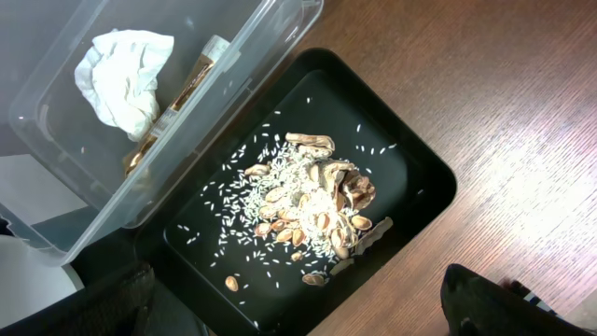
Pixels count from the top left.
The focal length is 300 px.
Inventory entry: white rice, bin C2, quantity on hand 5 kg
Estimate the distance that separates the shallow black rectangular plastic tray seen at (411, 177) and the crumpled white tissue seen at (126, 69). (in inches) Reply in plain English.
roughly 11.4 inches
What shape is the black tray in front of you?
Rectangular with rounded corners
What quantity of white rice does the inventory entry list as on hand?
5 kg
Report the depth value at pixel (416, 48). (in inches) Reply in plain English.
Close to 11.4 inches.
I want to know how far the shallow black rectangular plastic tray seen at (411, 177) is from the camera. (in inches) Reply in plain English.
Depth: 11.9 inches.
How far away from the viewer does the crumpled white tissue seen at (126, 69) sit? (in inches) Reply in plain English.
It's 10.8 inches away.
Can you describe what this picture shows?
A black tray holding scattered white grains and brown pieces sits on a wooden surface, next to a clear plastic container with a crumpled white item inside, with dark gripper fingers at the bottom edge.
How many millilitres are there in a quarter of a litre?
There are 250 millilitres in a quarter of a litre.
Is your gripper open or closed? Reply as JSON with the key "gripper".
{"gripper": "open"}
